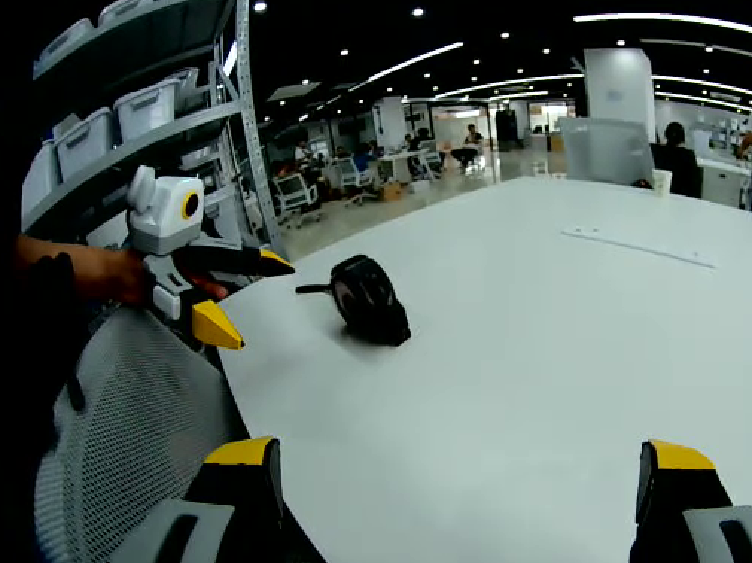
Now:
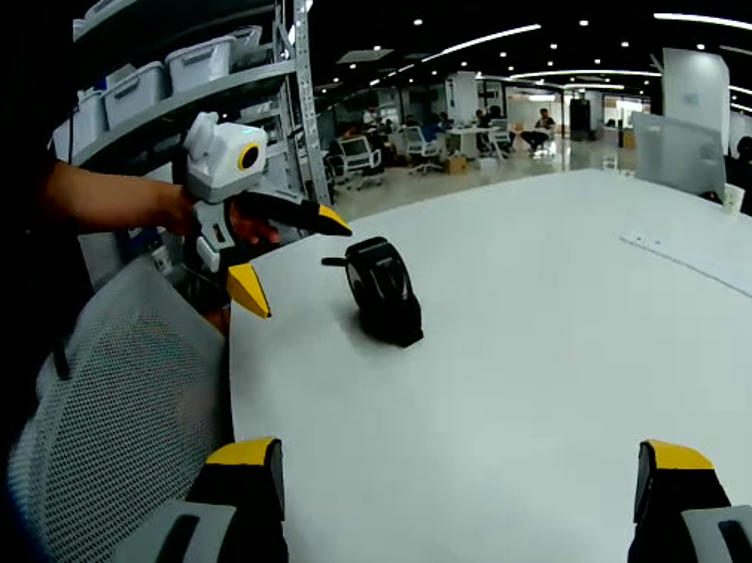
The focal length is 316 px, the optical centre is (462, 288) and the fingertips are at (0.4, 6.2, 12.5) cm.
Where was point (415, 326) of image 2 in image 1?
[403, 327]
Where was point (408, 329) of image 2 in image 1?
[398, 330]
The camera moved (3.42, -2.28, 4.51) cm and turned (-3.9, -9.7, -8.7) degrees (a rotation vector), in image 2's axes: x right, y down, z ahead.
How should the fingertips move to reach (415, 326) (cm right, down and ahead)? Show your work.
In image 1: (403, 327)
Lens distortion: small
With the camera's turn undone = (403, 327) rotated by (3.9, 9.7, 8.7) degrees = (454, 300)
Parallax in x = 454 − 415 = 39 px
Pixels from centre = 454 − 462 = -8 px
Depth = (focal length × move right − pixels from centre × move ahead) ÷ parallax = (316 × 3.42 − (-8) × 4.51) ÷ 39 = (1080.72 − (-36.08)) ÷ 39 = 1116.8 ÷ 39 = 28.6 cm
Right of the camera ≈ -4.3 cm
Down from the camera ≈ 3.6 cm
From the fingertips = (right, down, depth) − fingertips = (-4.3, 3.6, 28.6) − (0.4, 6.2, 12.5) = (-4.7, -2.6, 16.1) cm
Is that point where the fingertips would close? no
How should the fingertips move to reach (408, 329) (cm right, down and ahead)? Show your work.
In image 1: (398, 330)
Lens distortion: small
With the camera's turn undone = (398, 330) rotated by (3.9, 9.7, 8.7) degrees = (449, 302)
Parallax in x = 449 − 408 = 41 px
Pixels from centre = 449 − 462 = -13 px
Depth = (focal length × move right − pixels from centre × move ahead) ÷ parallax = (316 × 3.42 − (-13) × 4.51) ÷ 41 = (1080.72 − (-58.63)) ÷ 41 = 1139.35 ÷ 41 = 27.8 cm
Right of the camera = (x − centre x) × depth ÷ focal length = (408 − 462) × 27.8 ÷ 316 = -4.8 cm
Down from the camera = (y − centre y) × depth ÷ focal length = (329 − 288) × 27.8 ÷ 316 = 3.6 cm
From the fingertips = (right, down, depth) − fingertips = (-4.8, 3.6, 27.8) − (0.4, 6.2, 12.5) = (-5.2, -2.6, 15.3) cm
Is that point where the fingertips would close? no
